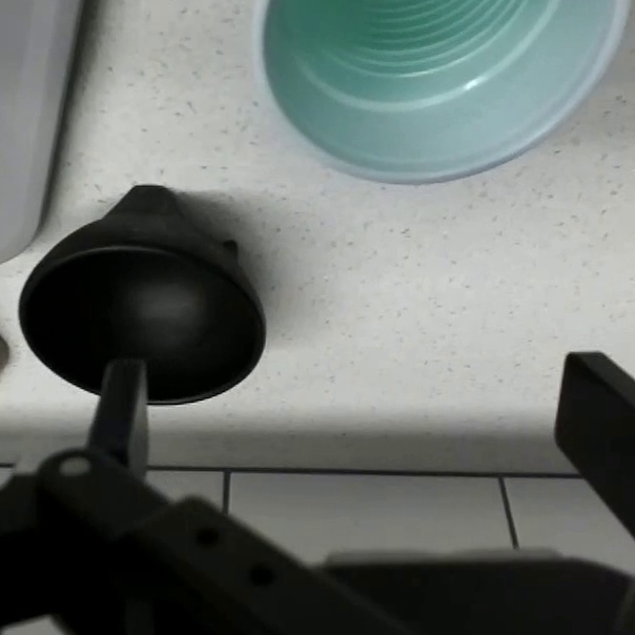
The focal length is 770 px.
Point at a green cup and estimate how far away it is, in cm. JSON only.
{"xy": [437, 34], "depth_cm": 25.8}
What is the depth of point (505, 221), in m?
0.390
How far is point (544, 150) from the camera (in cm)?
35.8
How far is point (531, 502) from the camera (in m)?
0.553
